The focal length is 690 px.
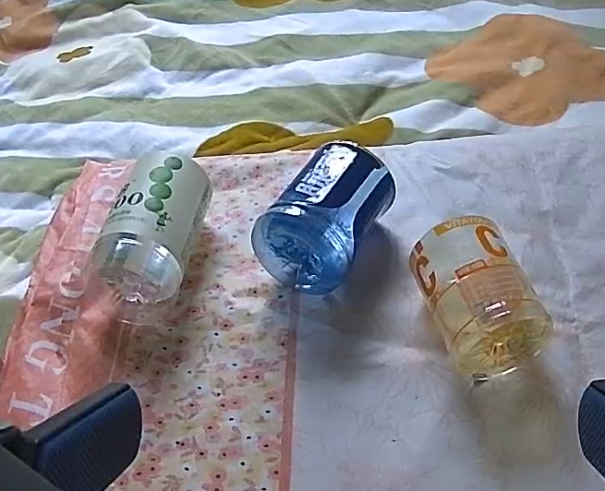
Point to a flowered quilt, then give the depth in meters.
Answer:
(282,33), 1.035 meters

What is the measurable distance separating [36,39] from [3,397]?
92.3cm

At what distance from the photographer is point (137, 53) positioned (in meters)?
1.03

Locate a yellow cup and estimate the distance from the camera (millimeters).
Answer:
[482, 298], 358 millimeters

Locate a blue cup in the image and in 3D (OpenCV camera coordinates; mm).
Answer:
(323, 218), at (12, -16, 408)

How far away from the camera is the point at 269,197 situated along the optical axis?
510 millimetres

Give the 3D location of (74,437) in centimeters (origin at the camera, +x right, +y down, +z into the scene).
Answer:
(-4.2, 3.5, 11.7)

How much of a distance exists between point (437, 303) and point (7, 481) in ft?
1.04

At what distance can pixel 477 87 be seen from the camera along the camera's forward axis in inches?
35.31

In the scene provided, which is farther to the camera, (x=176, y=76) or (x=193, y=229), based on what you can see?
(x=176, y=76)

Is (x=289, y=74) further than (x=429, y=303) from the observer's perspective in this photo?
Yes

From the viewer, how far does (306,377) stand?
398 mm

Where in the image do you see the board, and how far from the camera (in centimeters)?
(402, 478), 34.7 centimeters

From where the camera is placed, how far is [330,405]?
1.257 ft

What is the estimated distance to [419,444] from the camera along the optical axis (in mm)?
360

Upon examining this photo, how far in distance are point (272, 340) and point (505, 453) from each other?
0.16m

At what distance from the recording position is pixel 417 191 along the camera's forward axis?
1.628ft

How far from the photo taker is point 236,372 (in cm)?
40.7

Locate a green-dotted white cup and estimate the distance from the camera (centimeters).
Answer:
(150, 227), 41.9 centimeters

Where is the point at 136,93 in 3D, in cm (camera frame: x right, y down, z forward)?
(-24.7, -22.2, 98.0)

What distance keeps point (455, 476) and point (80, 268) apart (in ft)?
0.94
